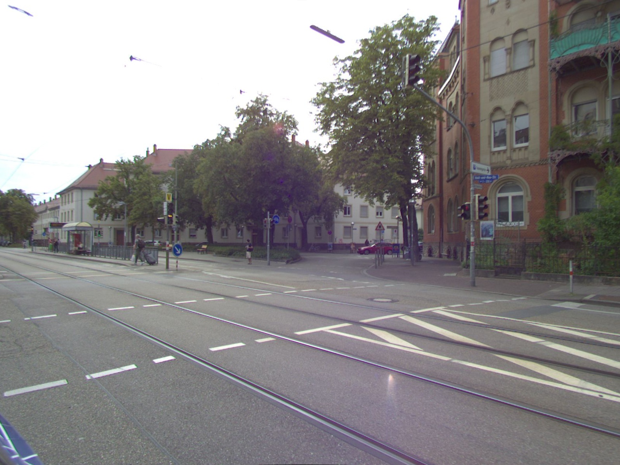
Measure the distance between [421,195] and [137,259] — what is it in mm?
18108

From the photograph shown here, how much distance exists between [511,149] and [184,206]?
34792 millimetres

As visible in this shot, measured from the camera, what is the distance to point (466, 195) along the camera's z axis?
2236 centimetres

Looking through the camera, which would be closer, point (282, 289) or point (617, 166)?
point (282, 289)

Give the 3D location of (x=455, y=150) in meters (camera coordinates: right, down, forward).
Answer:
(10.74, -5.91, 28.83)

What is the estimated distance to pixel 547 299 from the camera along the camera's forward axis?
10.8 m

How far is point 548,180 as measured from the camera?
18915 mm

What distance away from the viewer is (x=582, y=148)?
53.5 ft

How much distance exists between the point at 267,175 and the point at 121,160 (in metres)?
42.5

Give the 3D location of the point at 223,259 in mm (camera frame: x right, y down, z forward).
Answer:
(-7523, 2233, 33328)

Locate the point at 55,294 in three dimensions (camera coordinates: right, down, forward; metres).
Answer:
(-7.01, 1.66, 10.57)

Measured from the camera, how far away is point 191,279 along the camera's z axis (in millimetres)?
15106

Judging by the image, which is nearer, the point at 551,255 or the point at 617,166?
the point at 551,255

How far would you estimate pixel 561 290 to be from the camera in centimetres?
1192

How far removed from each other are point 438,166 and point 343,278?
20.0m

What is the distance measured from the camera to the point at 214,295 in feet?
34.6

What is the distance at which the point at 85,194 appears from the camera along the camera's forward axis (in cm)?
6542

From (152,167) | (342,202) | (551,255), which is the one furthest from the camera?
(152,167)

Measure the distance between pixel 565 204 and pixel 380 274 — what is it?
9339mm

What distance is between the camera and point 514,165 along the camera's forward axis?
19986 mm

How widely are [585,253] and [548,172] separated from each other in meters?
4.53

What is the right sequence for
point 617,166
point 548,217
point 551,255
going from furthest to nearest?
point 548,217
point 617,166
point 551,255

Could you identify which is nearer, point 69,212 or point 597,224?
point 597,224
